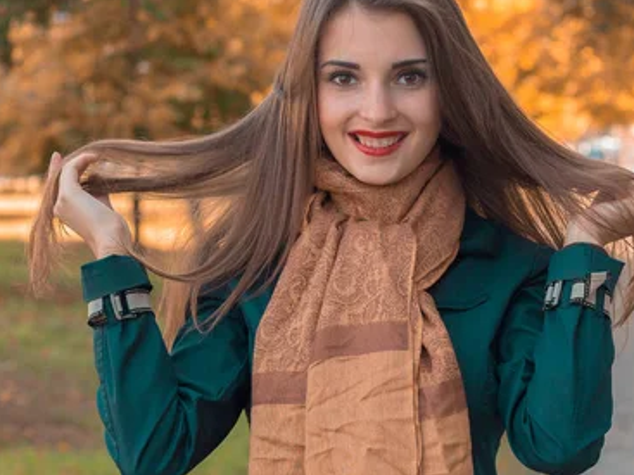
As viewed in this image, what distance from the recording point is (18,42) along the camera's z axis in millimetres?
15980

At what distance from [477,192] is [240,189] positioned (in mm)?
430

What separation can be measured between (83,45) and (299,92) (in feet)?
45.2

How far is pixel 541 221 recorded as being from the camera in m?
2.64

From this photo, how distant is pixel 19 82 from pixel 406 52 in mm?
14166

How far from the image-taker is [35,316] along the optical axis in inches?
567

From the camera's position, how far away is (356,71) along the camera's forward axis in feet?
8.19

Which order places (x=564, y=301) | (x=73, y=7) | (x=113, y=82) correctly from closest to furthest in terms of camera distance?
1. (x=564, y=301)
2. (x=73, y=7)
3. (x=113, y=82)

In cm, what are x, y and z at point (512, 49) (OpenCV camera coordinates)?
(375, -362, 2808)

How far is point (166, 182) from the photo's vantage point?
8.83ft

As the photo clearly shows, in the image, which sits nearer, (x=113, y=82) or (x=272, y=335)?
(x=272, y=335)

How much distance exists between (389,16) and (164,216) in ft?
3.45

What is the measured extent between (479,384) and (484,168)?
0.43 m

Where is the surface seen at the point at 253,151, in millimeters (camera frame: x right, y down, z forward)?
(-116, -157, 2679)

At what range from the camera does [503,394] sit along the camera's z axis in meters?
2.40

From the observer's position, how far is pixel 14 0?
28.4 ft

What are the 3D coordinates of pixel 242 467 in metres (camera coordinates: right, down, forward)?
(-0.38, 1.16, 7.49)

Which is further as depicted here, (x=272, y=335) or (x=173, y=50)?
(x=173, y=50)

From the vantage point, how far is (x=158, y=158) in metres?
2.70

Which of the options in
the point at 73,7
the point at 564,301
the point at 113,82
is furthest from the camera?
the point at 113,82

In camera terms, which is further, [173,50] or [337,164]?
[173,50]

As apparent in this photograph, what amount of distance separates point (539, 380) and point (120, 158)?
0.88m

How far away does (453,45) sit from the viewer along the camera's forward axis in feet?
8.12
